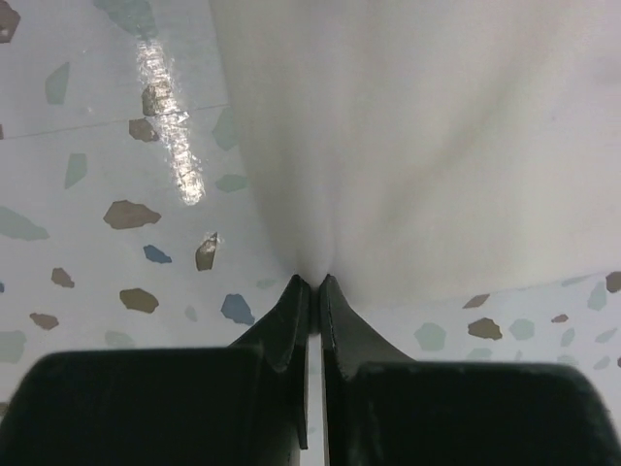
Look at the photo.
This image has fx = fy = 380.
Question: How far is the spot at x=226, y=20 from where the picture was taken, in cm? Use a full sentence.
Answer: The range from the camera to the spot at x=226, y=20 is 12.2 centimeters.

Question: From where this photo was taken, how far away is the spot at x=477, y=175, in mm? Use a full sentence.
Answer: The spot at x=477, y=175 sits 153 millimeters from the camera.

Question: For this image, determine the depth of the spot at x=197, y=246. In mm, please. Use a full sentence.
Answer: The spot at x=197, y=246 appears at a camera distance of 155 millimeters.

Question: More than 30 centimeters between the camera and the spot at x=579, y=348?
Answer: no

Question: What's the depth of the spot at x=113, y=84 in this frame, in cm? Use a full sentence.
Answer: The depth of the spot at x=113, y=84 is 12.6 centimeters.

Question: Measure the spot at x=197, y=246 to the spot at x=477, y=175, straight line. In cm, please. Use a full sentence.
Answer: The 3D distance between the spot at x=197, y=246 and the spot at x=477, y=175 comes to 11.7 centimeters.

